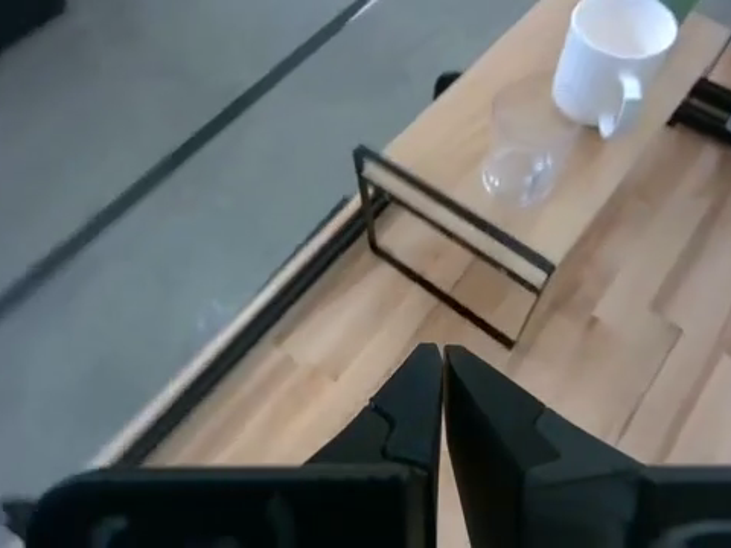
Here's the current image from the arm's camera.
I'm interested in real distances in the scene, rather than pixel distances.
[request] Length of the straight line joining the point at (271, 52) and the point at (494, 399)?
[reply] Roughly 2237 millimeters
[request] distance camera the point at (585, 25)
[reply] Roughly 417 millimeters
[request] checking depth order, the point at (271, 52) or the point at (486, 455) nearer the camera?
[reply] The point at (486, 455)
[request] The point at (494, 399) or the point at (130, 60), which one's closer?
[reply] The point at (494, 399)
[request] Range to the point at (413, 191)?
[reply] Roughly 422 millimeters
[request] Is the point at (81, 242) less than 3000 millimeters out from the lens?
[reply] Yes
